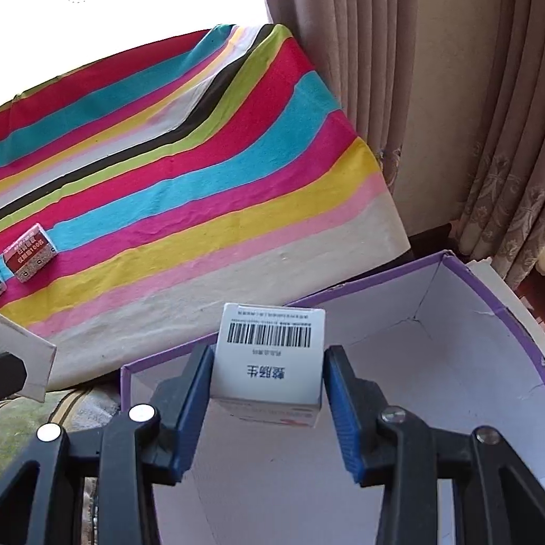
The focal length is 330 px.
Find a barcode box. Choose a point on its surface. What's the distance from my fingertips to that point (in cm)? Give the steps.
Where the fingertips would meet: pixel (272, 357), depth ≈ 12.9 cm
Barcode box: pixel (271, 356), depth ≈ 11.2 cm
Ahead = object depth - fingertip depth = 11.2 - 12.9 = -1.7 cm
Right of the fingertips ≈ 0.0 cm
Down from the fingertips ≈ -0.5 cm
Straight-line distance = √(ahead² + right² + down²) = √((-1.7)² + 0.0² + (-0.5)²) = 1.8 cm
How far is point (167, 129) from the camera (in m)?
0.49
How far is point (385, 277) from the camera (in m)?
0.26
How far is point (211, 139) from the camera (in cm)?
43.2
